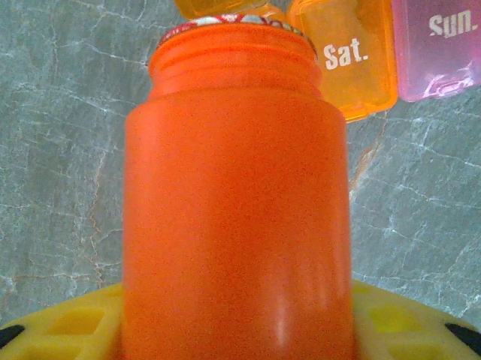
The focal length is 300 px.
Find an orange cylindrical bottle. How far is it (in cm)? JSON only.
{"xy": [237, 256], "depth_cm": 5.4}
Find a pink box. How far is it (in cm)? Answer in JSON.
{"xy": [438, 31], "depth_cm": 8.4}
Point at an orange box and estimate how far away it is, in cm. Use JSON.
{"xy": [349, 31], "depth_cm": 8.6}
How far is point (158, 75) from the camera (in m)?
0.067
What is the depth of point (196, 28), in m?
0.061
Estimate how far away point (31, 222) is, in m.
0.145
